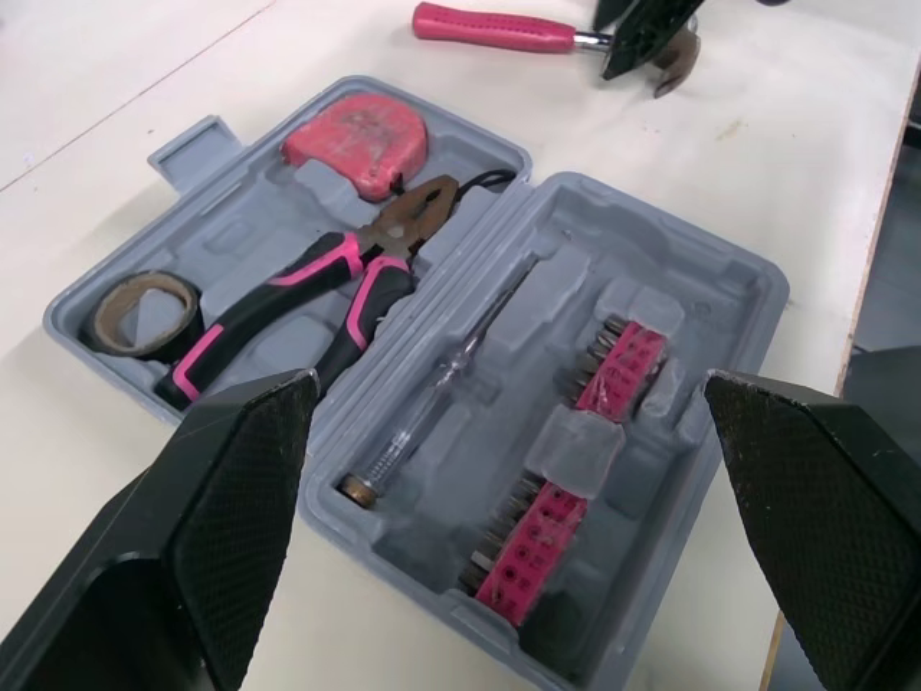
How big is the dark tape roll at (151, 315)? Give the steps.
Actual size ≈ 4.4 cm
Edges: (96, 307), (202, 323)
Apparent size = √((202 - 96)² + (323 - 307)²) = 107 px
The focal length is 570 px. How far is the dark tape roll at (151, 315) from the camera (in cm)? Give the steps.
Distance = focal length × actual size / apparent size = 570 × 4.4 / 107 = 23.4 cm
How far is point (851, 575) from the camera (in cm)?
6.6
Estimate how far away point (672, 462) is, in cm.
21.3
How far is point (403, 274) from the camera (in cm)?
24.3
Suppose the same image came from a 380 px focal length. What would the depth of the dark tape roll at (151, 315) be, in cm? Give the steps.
Distance = focal length × actual size / apparent size = 380 × 4.4 / 107 = 15.6 cm
